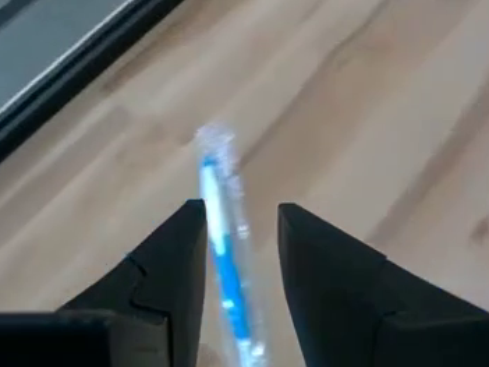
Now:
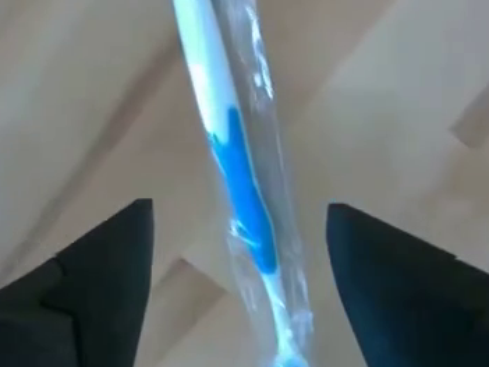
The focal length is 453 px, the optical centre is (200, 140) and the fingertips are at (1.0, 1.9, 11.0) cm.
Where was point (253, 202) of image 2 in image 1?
[236, 295]
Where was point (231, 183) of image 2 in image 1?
[224, 279]
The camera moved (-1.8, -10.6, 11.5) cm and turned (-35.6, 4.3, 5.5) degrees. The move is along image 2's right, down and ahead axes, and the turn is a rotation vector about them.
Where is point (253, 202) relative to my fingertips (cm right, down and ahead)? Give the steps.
Same point in image 1: (236, 295)
Lens distortion: small
With the camera's turn undone = (236, 295) rotated by (35.6, -4.3, -5.5) degrees = (201, 2)
Parallax in y = 2 - 202 = -200 px
Pixels from centre = 2 - 140 = -138 px
Depth = (focal length * move down - pixels from centre * move ahead) / parallax = (453 * (-10.6) - (-138) * 11.5) / (-200) = (-4801.8 - (-1587)) / (-200) = -3214.8 / (-200) = 16.1 cm
Right of the camera = (x - centre x) * depth / focal length = (253 - 200) * 16.1 / 453 = 1.9 cm
Down from the camera = (y - centre y) * depth / focal length = (202 - 140) * 16.1 / 453 = 2.2 cm
Offset = (right, down, depth) - fingertips = (1.9, 2.2, 16.1) - (1.0, 1.9, 11.0) = (0.9, 0.3, 5.1) cm
Between the fingers? no
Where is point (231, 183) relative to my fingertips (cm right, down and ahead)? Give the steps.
Same point in image 1: (224, 279)
Lens distortion: small
With the camera's turn undone = (224, 279) rotated by (35.6, -4.3, -5.5) degrees = (188, -13)
Parallax in y = -13 - 183 = -196 px
Pixels from centre = -13 - 140 = -153 px
Depth = (focal length * move down - pixels from centre * move ahead) / parallax = (453 * (-10.6) - (-153) * 11.5) / (-196) = (-4801.8 - (-1759.5)) / (-196) = -3042.3 / (-196) = 15.5 cm
Right of the camera = (x - centre x) * depth / focal length = (231 - 200) * 15.5 / 453 = 1.1 cm
Down from the camera = (y - centre y) * depth / focal length = (183 - 140) * 15.5 / 453 = 1.5 cm
Offset = (right, down, depth) - fingertips = (1.1, 1.5, 15.5) - (1.0, 1.9, 11.0) = (0.1, -0.4, 4.5) cm
Between the fingers? no
